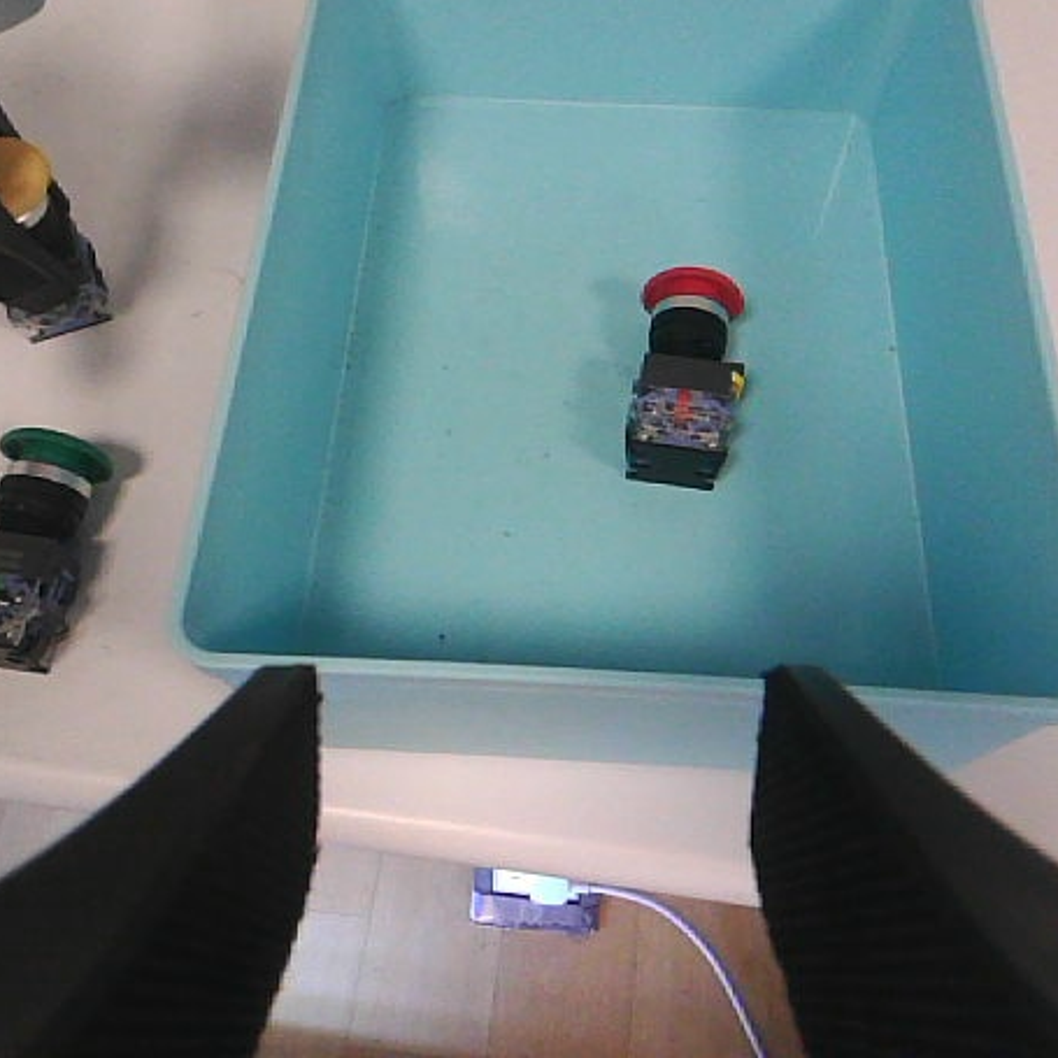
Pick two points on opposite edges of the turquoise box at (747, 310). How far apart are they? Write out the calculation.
Physical size ≈ 23.1 cm
Endpoints: (254, 286), (1041, 325)
Size in pixels = √((1041 - 254)² + (325 - 286)²) = 788 px
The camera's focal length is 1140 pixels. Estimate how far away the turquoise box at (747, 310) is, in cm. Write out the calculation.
Distance = focal length × physical size / size in pixels = 1140 × 23.1 / 788 = 33.4 cm
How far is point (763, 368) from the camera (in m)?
0.446
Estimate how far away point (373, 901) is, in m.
1.103
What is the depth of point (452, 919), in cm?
109.1
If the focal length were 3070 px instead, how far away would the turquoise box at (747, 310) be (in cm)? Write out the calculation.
Distance = focal length × physical size / size in pixels = 3070 × 23.1 / 788 = 90.0 cm
